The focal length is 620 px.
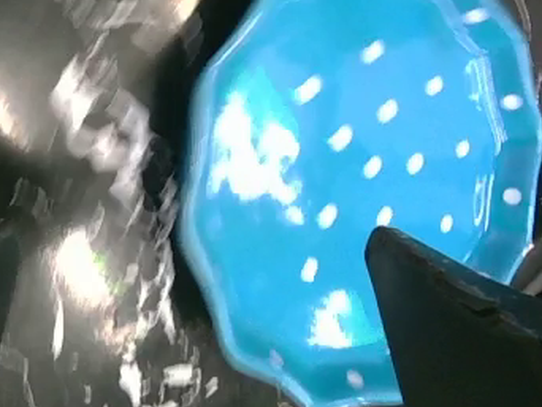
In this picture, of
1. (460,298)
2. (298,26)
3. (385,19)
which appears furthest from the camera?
(385,19)

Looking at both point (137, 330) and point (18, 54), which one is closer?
point (18, 54)

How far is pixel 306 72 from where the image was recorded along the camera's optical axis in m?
0.24

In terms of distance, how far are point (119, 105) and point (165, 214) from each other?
0.04m

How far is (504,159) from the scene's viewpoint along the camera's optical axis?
1.034 ft

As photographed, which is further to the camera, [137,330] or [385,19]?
[385,19]

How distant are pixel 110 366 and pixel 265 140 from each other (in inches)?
4.01

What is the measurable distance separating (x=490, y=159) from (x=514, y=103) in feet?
0.10

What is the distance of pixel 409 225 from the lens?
0.29 meters

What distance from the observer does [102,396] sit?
0.738ft

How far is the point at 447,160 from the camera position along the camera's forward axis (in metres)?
0.30

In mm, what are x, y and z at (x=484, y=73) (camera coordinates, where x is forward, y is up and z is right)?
(301, 62, 100)

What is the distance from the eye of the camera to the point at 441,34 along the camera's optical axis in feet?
0.93

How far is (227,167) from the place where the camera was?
0.751ft

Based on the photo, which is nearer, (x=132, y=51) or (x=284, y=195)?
(x=132, y=51)

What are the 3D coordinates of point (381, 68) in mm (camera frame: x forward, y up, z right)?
(266, 58, 46)

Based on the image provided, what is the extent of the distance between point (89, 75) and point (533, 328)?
160mm

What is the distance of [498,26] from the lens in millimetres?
284

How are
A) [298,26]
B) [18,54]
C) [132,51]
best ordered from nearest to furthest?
1. [18,54]
2. [132,51]
3. [298,26]

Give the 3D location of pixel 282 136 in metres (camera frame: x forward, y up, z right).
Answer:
(0.242, 0.026, 0.004)

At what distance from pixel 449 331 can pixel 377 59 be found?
0.581 ft

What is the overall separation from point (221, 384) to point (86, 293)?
0.07 meters

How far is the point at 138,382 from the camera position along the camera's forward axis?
233 millimetres
